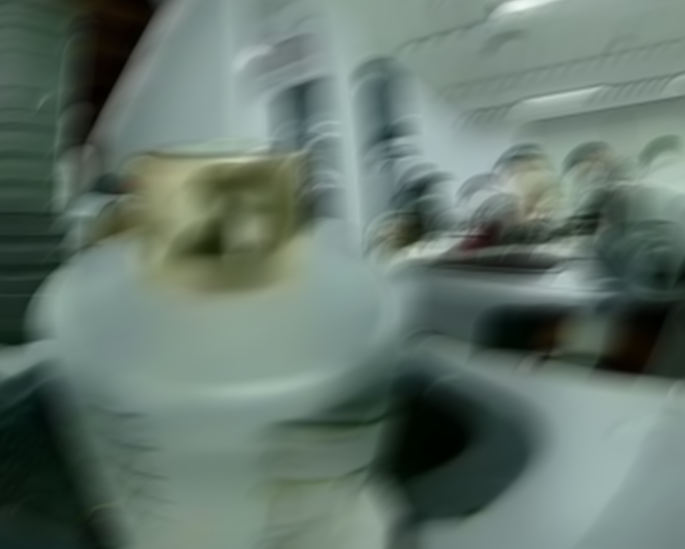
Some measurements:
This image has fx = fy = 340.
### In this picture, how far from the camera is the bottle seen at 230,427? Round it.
3 in

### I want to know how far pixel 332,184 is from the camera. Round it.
84 in

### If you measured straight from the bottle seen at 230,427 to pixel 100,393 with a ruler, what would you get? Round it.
1 in

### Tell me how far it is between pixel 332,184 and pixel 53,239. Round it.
64 in

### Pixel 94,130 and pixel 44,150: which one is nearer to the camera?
pixel 44,150

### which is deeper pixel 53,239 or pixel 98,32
pixel 98,32

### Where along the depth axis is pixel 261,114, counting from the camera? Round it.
196 in

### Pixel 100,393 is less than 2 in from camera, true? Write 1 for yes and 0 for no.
0

